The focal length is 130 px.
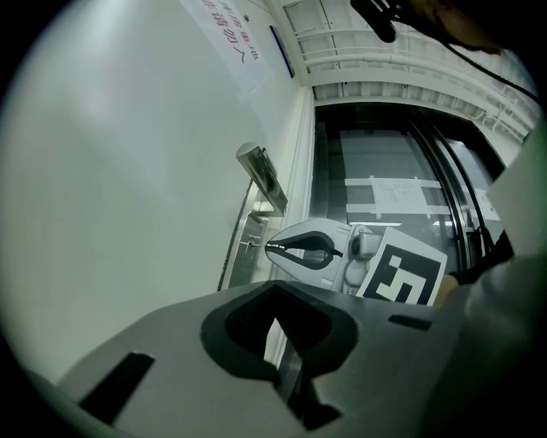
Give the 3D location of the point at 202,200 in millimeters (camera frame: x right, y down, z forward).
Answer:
(-81, -21, 139)

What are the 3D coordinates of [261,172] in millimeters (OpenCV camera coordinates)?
(-12, -49, 132)

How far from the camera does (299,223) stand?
6.67 inches

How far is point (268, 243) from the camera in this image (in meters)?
0.18

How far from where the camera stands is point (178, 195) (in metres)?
0.11

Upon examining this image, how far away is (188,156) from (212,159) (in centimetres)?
3.4

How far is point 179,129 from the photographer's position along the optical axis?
101 mm

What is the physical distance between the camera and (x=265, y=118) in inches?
9.93

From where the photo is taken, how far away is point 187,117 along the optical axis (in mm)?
105

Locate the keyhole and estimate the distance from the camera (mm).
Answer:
(248, 245), 201 mm

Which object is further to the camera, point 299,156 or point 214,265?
point 299,156

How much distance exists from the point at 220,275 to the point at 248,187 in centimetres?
14.7

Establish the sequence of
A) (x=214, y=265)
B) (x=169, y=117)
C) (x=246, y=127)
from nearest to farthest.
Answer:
(x=169, y=117)
(x=214, y=265)
(x=246, y=127)

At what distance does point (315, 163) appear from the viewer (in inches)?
26.89

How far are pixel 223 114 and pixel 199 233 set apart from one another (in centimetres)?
16.9

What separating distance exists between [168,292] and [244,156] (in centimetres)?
15.4

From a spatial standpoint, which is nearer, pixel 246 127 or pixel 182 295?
pixel 182 295

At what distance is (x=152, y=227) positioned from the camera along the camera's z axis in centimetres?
9.0
